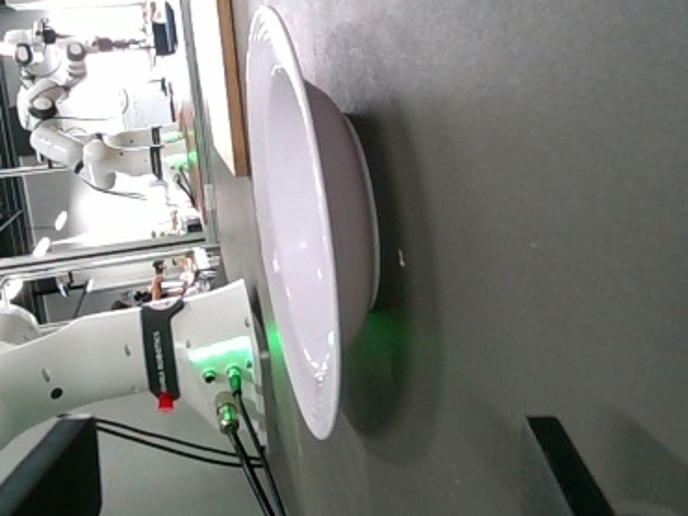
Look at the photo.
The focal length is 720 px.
The actual distance between the surface at <271, 420> and the surface at <186, 307> is close to 18.7cm.
The scene depth at the surface at <186, 307> is 95.7cm.
When the surface at <375, 106> and the surface at <505, 108> are compared by camera distance, the farther is the surface at <375, 106>.
Of the pair the surface at <271, 420> and the surface at <607, 294>, the one farther out is the surface at <271, 420>.
In camera coordinates, the surface at <280, 301> has a depth of 45.0cm.
From the lens, the surface at <496, 487> is about 24.0cm away.
The surface at <496, 487> and the surface at <505, 108> sit about 12.4cm from each other.
The surface at <375, 106> lies at a distance from the surface at <280, 301> of about 17.9cm.
